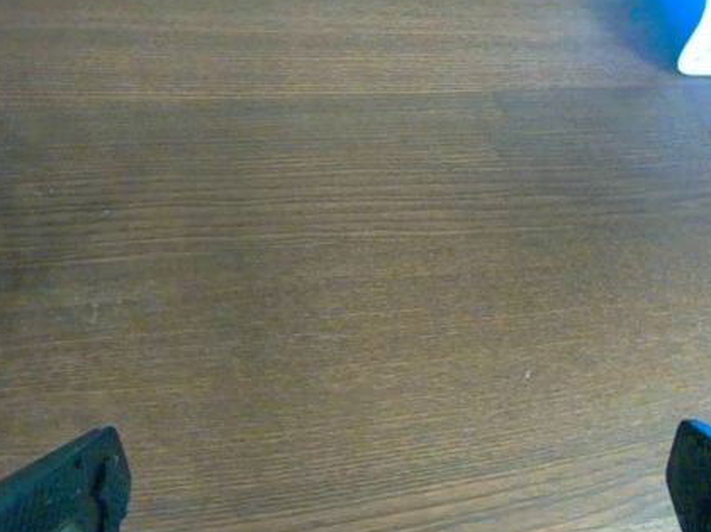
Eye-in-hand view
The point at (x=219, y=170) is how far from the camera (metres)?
About 0.35 metres.
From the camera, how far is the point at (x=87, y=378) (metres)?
About 0.30 metres.
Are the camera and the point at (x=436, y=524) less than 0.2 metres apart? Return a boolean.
False
